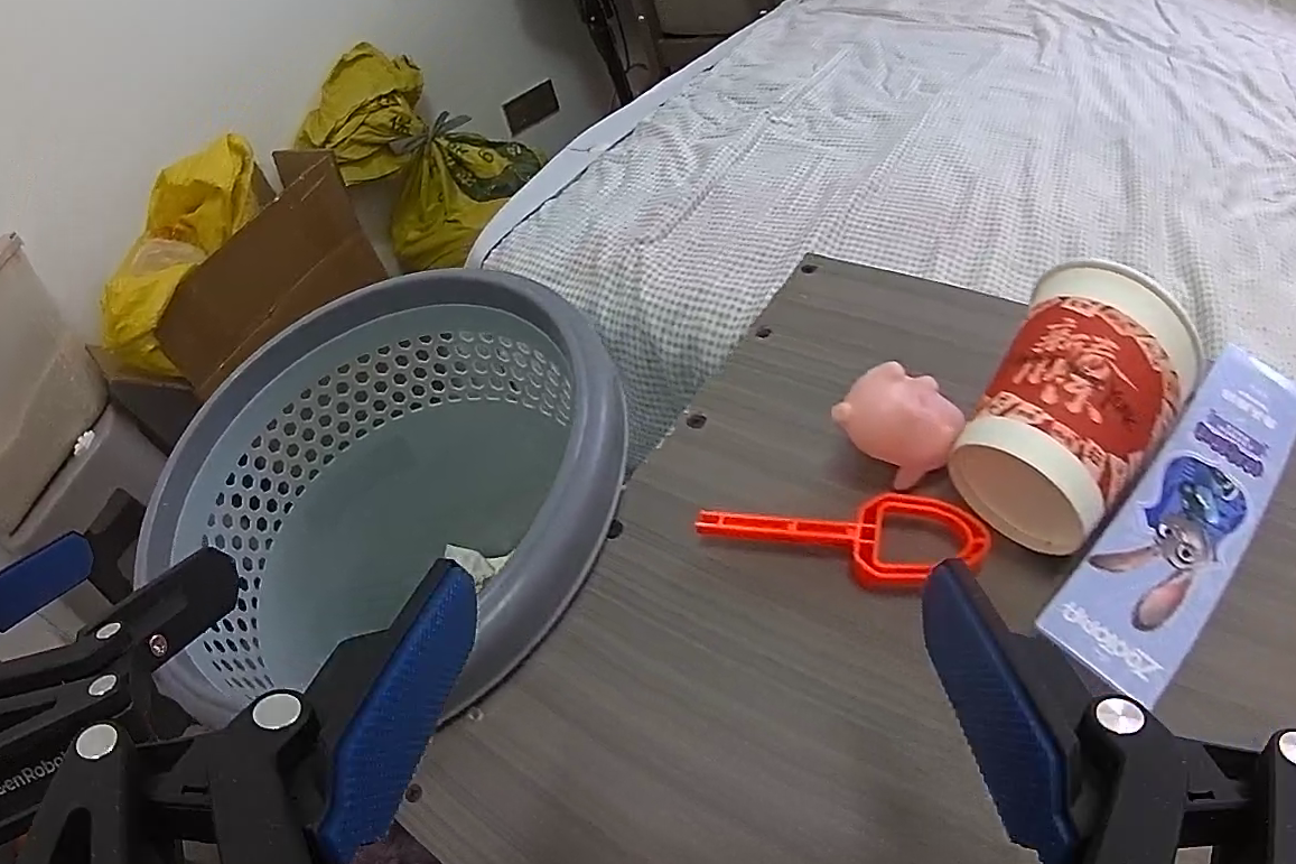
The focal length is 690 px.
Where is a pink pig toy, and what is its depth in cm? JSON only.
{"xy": [893, 417], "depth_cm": 22.3}
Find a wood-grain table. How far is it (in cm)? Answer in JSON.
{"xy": [753, 787], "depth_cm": 18.4}
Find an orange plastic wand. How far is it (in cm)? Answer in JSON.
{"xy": [842, 535], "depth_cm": 22.1}
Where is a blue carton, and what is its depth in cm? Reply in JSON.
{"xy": [1178, 529], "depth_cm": 17.1}
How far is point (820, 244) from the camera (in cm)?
49.8
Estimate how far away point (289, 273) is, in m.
0.921
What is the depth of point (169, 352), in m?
0.766
